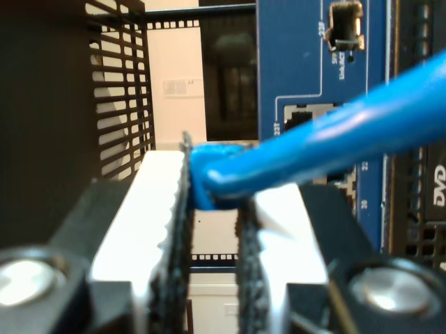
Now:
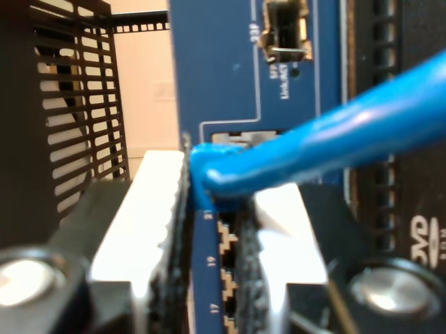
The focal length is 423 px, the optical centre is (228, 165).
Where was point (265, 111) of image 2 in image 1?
[326, 88]
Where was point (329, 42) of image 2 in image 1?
[377, 37]
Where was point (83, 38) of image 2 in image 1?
[123, 34]
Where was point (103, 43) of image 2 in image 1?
[137, 38]
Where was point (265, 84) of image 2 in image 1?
[327, 67]
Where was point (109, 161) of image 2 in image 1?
[138, 150]
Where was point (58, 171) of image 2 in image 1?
[104, 153]
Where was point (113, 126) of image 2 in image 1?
[145, 117]
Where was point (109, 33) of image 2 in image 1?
[143, 29]
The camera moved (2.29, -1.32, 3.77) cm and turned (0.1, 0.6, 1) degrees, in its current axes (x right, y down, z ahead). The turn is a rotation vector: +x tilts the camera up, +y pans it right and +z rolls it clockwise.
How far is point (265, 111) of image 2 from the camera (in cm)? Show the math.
In image 1: (326, 88)
Lens distortion: small
With the camera's turn undone = (326, 88) rotated by (-0.1, -0.6, -1) degrees = (320, 87)
Shift in x = 320 − 265 = 55 px
Pixels from centre = 320 − 228 = 92 px
Depth = (focal length × move right − pixels from centre × move ahead) ÷ shift = (423 × 2.29 − 92 × 3.77) ÷ 55 = (968.67 − 346.84) ÷ 55 = 621.83 ÷ 55 = 11.3 cm
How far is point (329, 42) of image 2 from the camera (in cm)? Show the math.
In image 1: (377, 37)
Lens distortion: small
With the camera's turn undone = (377, 37) rotated by (-0.1, -0.6, -1) degrees = (370, 36)
Shift in x = 370 − 329 = 41 px
Pixels from centre = 370 − 228 = 142 px
Depth = (focal length × move right − pixels from centre × move ahead) ÷ shift = (423 × 2.29 − 142 × 3.77) ÷ 41 = (968.67 − 535.34) ÷ 41 = 433.33 ÷ 41 = 10.6 cm
